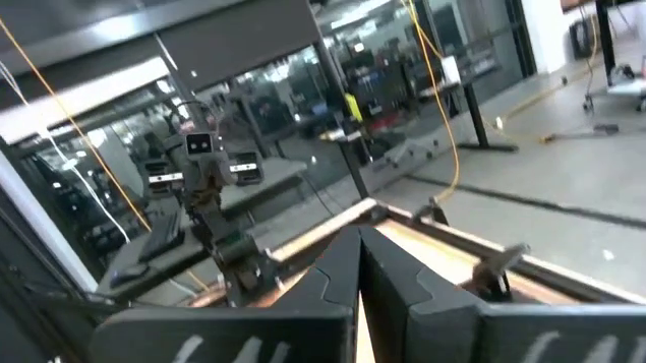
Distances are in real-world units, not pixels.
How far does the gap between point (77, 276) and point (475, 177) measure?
3643 millimetres

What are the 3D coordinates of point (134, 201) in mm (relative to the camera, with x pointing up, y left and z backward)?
(-209, 1938, -3413)

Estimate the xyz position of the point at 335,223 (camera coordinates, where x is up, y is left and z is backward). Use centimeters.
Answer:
(-11.6, -3.5, -91.6)

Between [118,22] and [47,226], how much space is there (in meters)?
1.921

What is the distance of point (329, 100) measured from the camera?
3.820 meters

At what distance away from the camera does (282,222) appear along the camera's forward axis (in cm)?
365.7

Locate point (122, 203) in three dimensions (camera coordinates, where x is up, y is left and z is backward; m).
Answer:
(-0.227, 2.036, -3.367)

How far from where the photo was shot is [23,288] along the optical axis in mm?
588

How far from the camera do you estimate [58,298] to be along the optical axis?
0.610 meters

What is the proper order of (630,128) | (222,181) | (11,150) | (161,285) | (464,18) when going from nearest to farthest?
(222,181)
(161,285)
(630,128)
(11,150)
(464,18)

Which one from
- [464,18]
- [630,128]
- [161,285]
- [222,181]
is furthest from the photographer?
[464,18]

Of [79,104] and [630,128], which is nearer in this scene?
[630,128]

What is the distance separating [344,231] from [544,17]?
555.0 cm

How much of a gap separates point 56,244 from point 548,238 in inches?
150.02

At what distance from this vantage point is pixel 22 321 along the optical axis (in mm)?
588

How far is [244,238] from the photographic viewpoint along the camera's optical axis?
72.0cm

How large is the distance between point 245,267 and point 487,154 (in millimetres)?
2984

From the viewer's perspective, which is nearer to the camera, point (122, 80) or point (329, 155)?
point (122, 80)

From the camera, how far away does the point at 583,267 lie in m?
1.495

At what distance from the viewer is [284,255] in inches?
33.66

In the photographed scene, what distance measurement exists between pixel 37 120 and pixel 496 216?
393.0cm

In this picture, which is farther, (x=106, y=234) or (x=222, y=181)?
(x=106, y=234)

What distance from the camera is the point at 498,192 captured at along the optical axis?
2.397 meters
